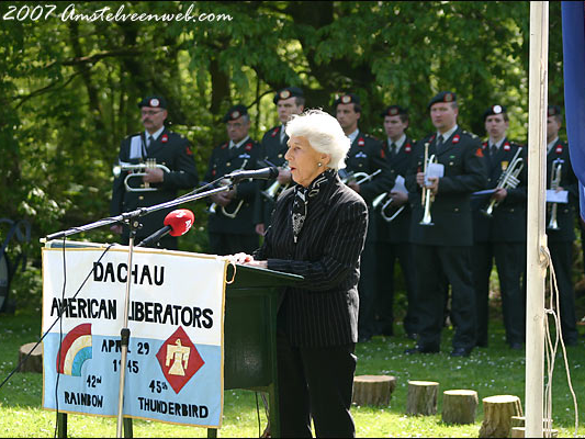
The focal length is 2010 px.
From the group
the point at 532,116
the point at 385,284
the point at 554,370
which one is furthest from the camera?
the point at 385,284

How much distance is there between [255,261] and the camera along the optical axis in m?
8.63

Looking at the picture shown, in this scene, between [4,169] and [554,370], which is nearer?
[554,370]

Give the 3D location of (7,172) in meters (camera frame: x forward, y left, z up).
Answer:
(26.13, 3.71, 0.61)

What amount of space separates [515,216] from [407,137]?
7.45ft

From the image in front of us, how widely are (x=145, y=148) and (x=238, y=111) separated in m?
1.50

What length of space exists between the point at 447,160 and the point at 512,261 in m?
1.98

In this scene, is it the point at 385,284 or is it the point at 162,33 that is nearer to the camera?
the point at 385,284

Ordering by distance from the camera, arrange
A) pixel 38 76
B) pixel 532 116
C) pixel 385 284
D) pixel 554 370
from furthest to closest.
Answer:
1. pixel 38 76
2. pixel 385 284
3. pixel 554 370
4. pixel 532 116

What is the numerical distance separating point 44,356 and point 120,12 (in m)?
16.1

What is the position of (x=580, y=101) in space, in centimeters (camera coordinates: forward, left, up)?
(765, -109, 45)

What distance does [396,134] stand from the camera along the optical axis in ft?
69.1

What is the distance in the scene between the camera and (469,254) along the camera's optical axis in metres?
18.6

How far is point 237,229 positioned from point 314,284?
11.8m

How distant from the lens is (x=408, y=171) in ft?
61.9

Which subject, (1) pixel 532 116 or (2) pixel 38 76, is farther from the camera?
(2) pixel 38 76

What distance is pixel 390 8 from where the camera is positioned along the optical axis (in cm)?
2388

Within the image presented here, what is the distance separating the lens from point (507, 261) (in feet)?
64.2

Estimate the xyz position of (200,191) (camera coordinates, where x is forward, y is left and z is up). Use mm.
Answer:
(9540, 437, 133)

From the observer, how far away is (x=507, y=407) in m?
11.8

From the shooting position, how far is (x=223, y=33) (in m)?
23.3

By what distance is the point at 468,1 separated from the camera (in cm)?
2274

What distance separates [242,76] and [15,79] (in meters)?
5.13
